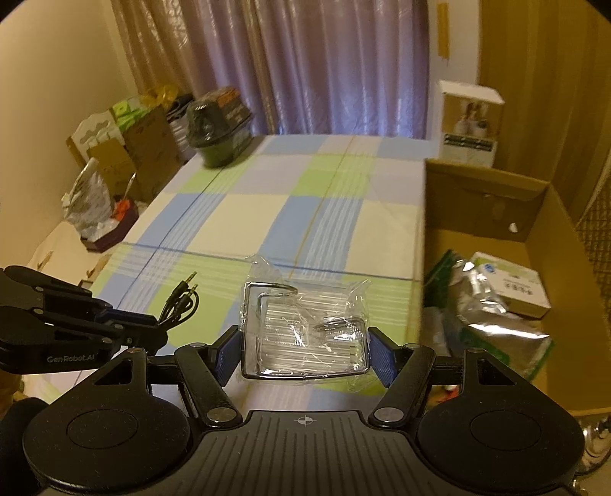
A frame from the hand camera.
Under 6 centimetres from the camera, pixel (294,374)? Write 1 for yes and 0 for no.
0
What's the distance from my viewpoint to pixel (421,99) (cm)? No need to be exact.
123 centimetres.
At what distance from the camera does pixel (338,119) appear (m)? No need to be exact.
1.48 metres.
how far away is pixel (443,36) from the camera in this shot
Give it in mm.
654 millimetres.
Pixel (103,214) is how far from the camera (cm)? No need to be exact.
102 centimetres.
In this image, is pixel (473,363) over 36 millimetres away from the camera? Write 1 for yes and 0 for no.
1
